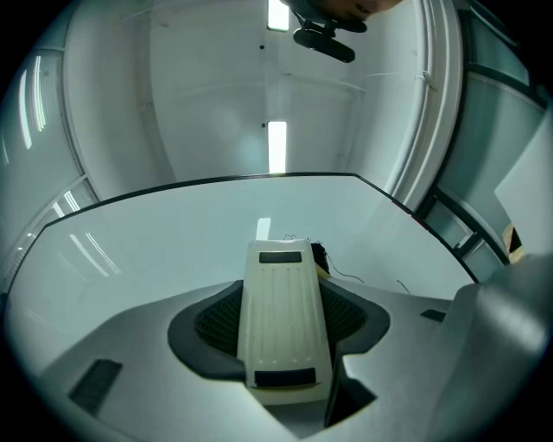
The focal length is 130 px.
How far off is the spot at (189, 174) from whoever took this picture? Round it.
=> Approximately 5 ft
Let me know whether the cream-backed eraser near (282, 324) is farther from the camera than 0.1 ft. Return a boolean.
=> True
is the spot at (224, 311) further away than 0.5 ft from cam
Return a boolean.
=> False
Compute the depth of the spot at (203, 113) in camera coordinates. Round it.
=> Approximately 4 ft
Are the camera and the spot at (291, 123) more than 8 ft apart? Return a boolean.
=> False
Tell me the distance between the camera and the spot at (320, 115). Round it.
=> Approximately 4 ft
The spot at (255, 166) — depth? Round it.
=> Approximately 5 ft
